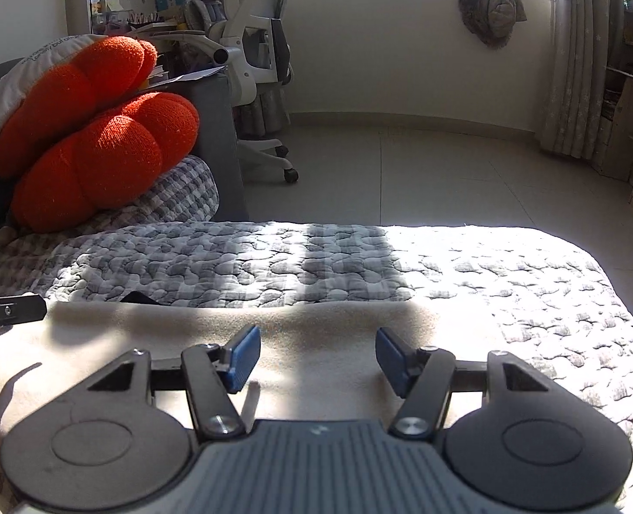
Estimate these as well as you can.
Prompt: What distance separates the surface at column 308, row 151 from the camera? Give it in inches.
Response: 64.3 in.

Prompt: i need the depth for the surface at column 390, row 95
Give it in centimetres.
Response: 182.5 cm.

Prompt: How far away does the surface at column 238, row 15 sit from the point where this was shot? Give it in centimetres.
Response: 83.7 cm.

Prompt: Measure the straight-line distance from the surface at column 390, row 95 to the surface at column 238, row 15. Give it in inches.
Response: 49.0 in.

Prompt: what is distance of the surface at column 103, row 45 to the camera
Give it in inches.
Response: 13.1 in.

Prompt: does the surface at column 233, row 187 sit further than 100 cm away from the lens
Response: No.

